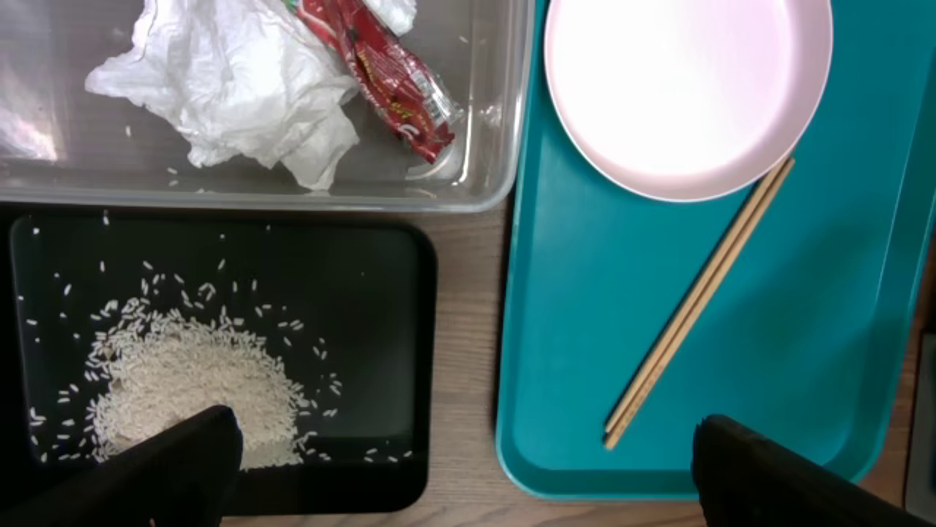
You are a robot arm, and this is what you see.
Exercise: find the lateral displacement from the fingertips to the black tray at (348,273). 7.9cm left, roughly.
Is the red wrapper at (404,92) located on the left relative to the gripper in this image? yes
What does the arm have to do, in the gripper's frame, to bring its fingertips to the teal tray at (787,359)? Shift 24.1cm right, 14.9cm down and 21.9cm forward.
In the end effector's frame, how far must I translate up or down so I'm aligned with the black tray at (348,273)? Go 6.9cm down.
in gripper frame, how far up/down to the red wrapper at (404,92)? You'd move 4.2cm up.
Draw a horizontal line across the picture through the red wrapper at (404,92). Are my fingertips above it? No.
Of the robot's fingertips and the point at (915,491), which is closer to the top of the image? The robot's fingertips are nearer the top of the image than the point at (915,491).
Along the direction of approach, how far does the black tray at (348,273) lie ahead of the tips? I'd say 20.7cm.
